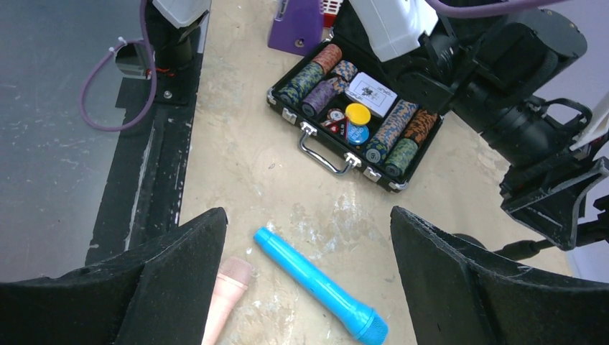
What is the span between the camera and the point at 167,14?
17.56 inches

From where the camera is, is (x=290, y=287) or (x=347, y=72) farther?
(x=347, y=72)

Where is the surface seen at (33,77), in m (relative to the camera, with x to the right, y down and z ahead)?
(-0.466, -0.167, 0.519)

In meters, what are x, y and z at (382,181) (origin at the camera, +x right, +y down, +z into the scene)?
(0.127, 0.008, 0.551)

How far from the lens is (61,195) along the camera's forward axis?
45.1cm

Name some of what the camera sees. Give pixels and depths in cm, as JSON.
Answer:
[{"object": "blue microphone", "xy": [317, 284], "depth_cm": 44.6}]

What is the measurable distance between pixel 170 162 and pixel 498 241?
59.8 centimetres

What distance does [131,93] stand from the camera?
0.54 meters

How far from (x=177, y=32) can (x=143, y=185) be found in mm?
244

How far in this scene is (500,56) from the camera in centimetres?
27.8

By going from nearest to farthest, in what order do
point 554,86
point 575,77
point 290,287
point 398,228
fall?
point 398,228
point 290,287
point 575,77
point 554,86

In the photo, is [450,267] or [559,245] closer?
[450,267]

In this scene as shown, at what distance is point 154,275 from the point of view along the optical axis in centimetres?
8.1

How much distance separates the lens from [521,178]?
12.88 inches

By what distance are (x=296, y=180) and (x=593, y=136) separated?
0.39 metres

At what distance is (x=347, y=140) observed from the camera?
0.58m

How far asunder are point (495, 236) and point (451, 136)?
0.712 feet

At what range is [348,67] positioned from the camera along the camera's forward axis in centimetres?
62.1
